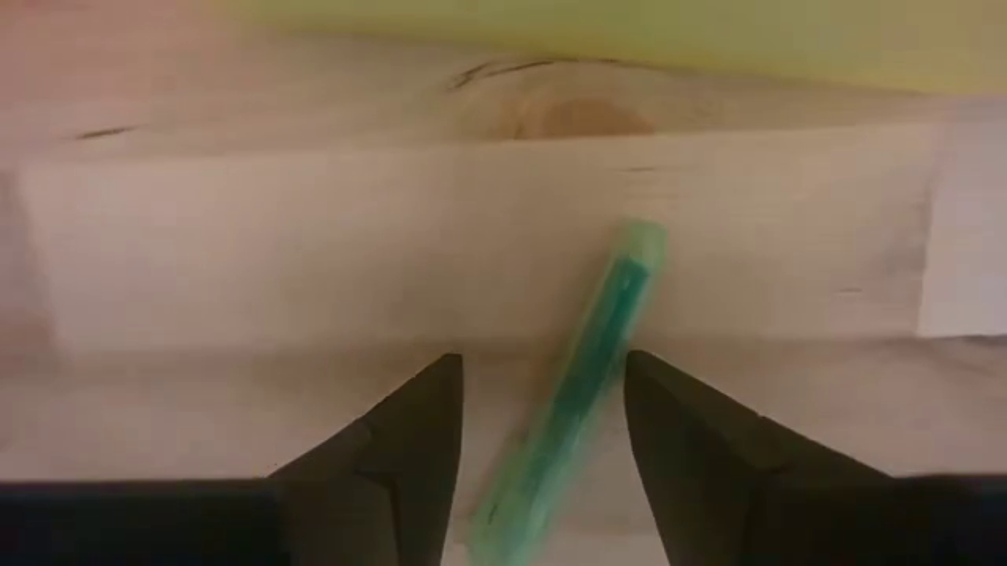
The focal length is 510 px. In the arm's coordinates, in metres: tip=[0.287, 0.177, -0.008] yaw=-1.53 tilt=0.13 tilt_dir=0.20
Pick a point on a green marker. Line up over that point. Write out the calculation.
Green marker: pixel (581, 370)
Spot straight below the gripper: (547, 364)
Error right in the picture ≈ 0.008 m
Error up in the picture ≈ -0.001 m
Picture right, in the arm's axes = (cos(yaw), sin(yaw)) = (cos(-1.53), sin(-1.53)) = (0.041, -0.999)
Picture up, in the arm's axes = (-sin(yaw), cos(yaw)) = (0.999, 0.041)
Move = error right * picture right + error up * picture up = 0.008 * (0.041, -0.999) + (-0.001) * (0.999, 0.041) = (-0.001, -0.008) m
Target = tip + move = (0.287, 0.177) + (-0.001, -0.008) = (0.286, 0.169) m
Distance to move = sqrt((-0.001)^2 + (-0.008)^2) = 0.008 m
Lined up before the move (within 0.02 m)? 0.008 < 0.02, so yes
